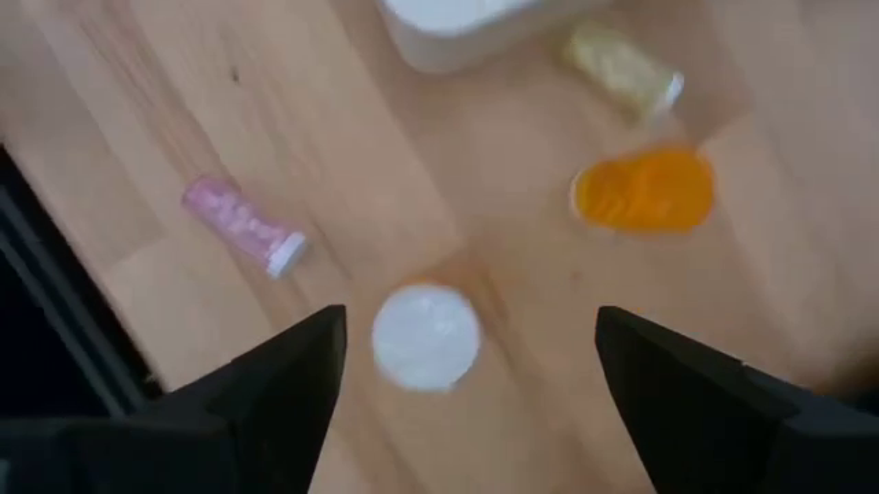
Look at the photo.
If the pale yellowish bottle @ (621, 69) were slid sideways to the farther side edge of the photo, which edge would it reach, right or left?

left

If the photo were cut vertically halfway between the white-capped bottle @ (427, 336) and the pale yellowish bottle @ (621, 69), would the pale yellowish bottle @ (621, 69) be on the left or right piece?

right

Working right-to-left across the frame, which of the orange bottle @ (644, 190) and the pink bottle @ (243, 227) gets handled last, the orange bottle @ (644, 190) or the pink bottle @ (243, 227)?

the pink bottle

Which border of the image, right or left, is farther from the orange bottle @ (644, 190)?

left

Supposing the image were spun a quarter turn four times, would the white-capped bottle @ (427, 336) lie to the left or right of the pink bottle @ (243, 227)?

right

